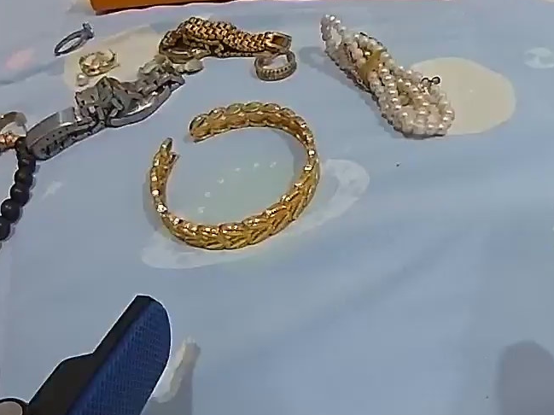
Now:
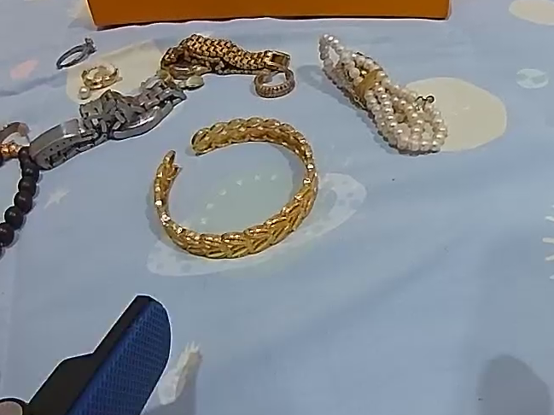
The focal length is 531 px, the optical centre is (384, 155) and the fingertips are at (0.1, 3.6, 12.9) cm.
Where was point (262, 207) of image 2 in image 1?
[261, 196]
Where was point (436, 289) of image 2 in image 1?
[443, 281]
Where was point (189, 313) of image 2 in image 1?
[187, 309]
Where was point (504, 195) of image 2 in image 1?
[512, 180]
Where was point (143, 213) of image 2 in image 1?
[140, 203]
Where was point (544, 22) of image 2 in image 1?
[553, 0]
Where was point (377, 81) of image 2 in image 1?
[381, 62]
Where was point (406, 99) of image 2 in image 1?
[411, 81]
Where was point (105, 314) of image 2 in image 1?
[105, 315]
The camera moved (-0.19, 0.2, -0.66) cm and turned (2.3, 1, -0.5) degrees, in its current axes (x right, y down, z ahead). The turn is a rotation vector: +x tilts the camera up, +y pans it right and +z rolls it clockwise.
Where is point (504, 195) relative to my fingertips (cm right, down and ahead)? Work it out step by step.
Same point in image 1: (512, 180)
Lens distortion: small
With the camera's turn undone = (512, 180) rotated by (-2.3, -1, 0.5) degrees = (502, 202)
Disparity in y = 202 − 195 = 7 px, too small to triangulate
Depth ≈ 17.3 cm
Right of the camera = (x − centre x) × depth ÷ focal length = (504 − 384) × 17.3 ÷ 531 = 3.9 cm
Down from the camera = (y − centre y) × depth ÷ focal length = (195 − 155) × 17.3 ÷ 531 = 1.3 cm
From the fingertips = (right, down, depth) − fingertips = (3.9, 1.3, 17.3) − (0.1, 3.6, 12.9) = (3.8, -2.3, 4.4) cm
If I closed now, would that point be between the fingertips? no
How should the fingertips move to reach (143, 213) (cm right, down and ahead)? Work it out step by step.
Same point in image 1: (140, 203)
Lens distortion: large, but it has little effect on this depth
With the camera's turn undone = (140, 203) rotated by (-2.3, -1, 0.5) degrees = (127, 223)
Disparity in x = 127 − 143 = -16 px
Pixels from centre = 127 − 384 = -257 px
Depth = (focal length × move right − pixels from centre × move ahead) ÷ disparity = (531 × (-0.19) − (-257) × (-0.66)) ÷ (-16) = (-100.89 − 169.62) ÷ (-16) = -270.51 ÷ (-16) = 16.9 cm
Right of the camera ≈ -8.3 cm
Down from the camera ≈ 2.0 cm
From the fingertips = (right, down, depth) − fingertips = (-8.3, 2.0, 16.9) − (0.1, 3.6, 12.9) = (-8.4, -1.6, 4.0) cm
If I closed now, would that point be between the fingertips? no
